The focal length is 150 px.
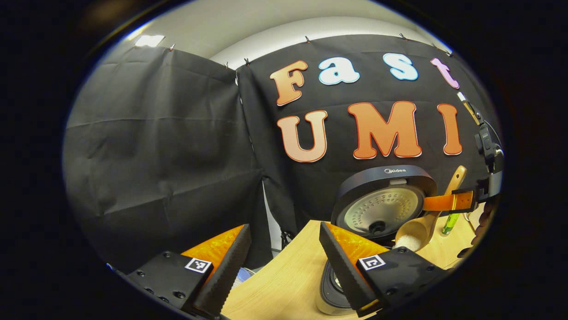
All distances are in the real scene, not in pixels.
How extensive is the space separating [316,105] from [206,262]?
85.5 centimetres

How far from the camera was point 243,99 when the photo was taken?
3.360 ft

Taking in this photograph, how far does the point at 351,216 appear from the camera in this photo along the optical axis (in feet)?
0.89

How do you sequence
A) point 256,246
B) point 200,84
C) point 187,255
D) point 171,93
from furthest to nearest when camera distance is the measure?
point 256,246 → point 200,84 → point 171,93 → point 187,255

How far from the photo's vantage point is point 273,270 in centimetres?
41.1

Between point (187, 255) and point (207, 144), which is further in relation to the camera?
point (207, 144)

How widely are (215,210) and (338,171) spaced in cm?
69.6

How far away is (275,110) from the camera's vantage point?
0.93 m

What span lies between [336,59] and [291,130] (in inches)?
23.63

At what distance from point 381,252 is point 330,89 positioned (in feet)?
2.78

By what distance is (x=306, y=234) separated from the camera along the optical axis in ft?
2.17

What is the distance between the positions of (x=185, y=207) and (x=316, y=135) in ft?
2.56

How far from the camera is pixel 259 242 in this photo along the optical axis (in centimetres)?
98.9

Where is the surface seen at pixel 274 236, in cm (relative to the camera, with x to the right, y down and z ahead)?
(-8.2, 77.2, 115.7)

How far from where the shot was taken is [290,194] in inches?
41.63

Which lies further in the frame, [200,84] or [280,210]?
[280,210]

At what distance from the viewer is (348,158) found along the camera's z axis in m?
0.71

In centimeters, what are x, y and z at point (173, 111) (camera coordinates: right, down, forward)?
(-52.3, -26.6, 52.3)

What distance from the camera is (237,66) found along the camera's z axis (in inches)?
41.29

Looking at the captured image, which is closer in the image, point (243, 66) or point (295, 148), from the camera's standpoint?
point (295, 148)

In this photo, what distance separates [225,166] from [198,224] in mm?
394

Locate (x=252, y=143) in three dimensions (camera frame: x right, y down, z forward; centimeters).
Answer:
(-23.0, -13.8, 105.2)

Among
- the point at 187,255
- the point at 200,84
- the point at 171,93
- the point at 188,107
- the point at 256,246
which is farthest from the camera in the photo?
the point at 256,246
